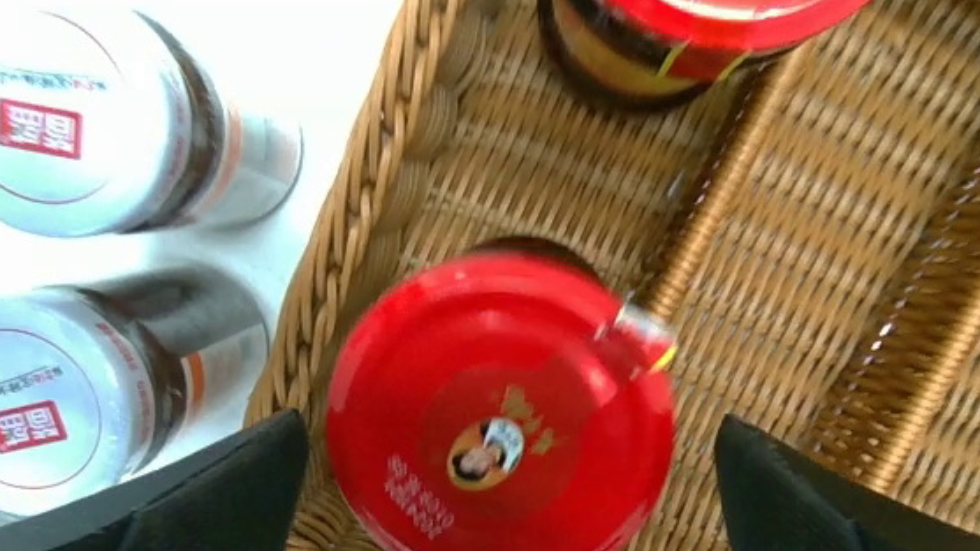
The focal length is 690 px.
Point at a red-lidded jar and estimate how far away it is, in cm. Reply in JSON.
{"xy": [500, 430], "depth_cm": 12.7}
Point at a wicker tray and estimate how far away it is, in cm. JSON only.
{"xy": [877, 282], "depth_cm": 25.4}
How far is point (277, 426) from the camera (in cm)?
13.6
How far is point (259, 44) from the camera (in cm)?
24.7
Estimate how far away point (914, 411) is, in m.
0.212
